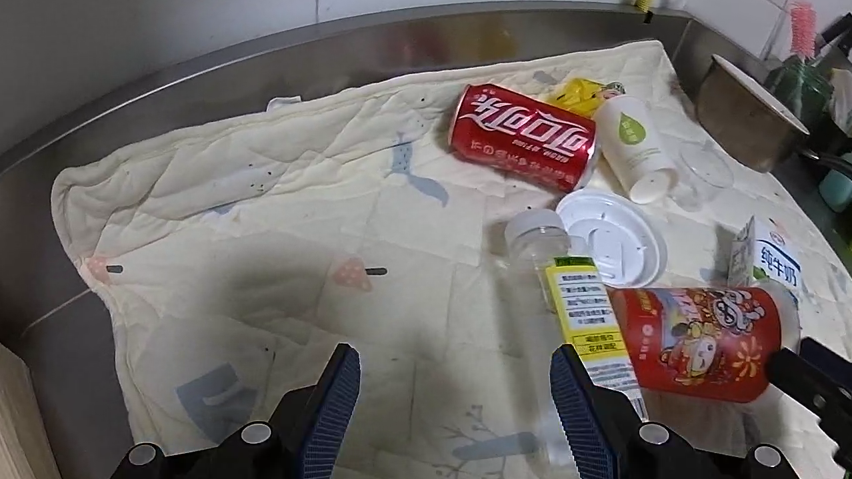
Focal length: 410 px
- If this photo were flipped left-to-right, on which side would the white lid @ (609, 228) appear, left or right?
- left
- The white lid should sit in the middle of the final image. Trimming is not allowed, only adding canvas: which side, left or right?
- right
